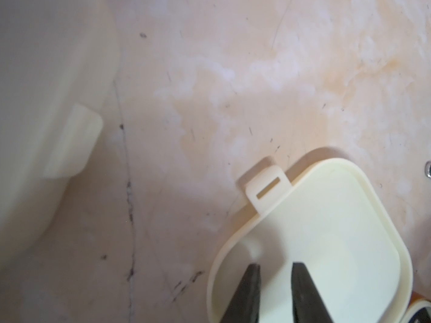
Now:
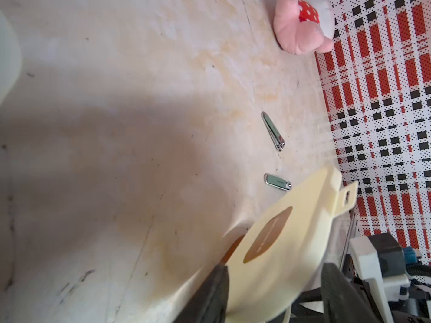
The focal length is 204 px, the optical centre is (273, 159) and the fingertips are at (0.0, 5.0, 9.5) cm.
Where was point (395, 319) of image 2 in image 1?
out of view
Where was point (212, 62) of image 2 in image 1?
out of view
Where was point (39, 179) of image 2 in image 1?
[152, 164]
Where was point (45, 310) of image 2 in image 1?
[160, 305]
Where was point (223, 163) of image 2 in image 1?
[364, 145]
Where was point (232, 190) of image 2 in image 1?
[375, 185]
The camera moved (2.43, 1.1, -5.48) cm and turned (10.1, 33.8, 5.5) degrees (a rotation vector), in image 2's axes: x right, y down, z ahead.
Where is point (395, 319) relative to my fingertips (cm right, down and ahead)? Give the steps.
Match in image 1: out of view, so can't triangulate
Depth ≈ 22.7 cm
Right of the camera ≈ 13.6 cm
Down from the camera ≈ 16.8 cm
Offset = (right, down, depth) − fingertips = (13.6, 16.8, 22.7) − (0.0, 5.0, 9.5) = (13.6, 11.8, 13.2) cm
Would closing now pinch that exact spot? no
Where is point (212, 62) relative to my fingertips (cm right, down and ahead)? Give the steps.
Match in image 1: out of view, so can't triangulate
Depth ≈ 20.8 cm
Right of the camera ≈ -6.2 cm
Down from the camera ≈ -9.2 cm
Offset = (right, down, depth) − fingertips = (-6.2, -9.2, 20.8) − (0.0, 5.0, 9.5) = (-6.2, -14.2, 11.3) cm
Would closing now pinch that exact spot? no
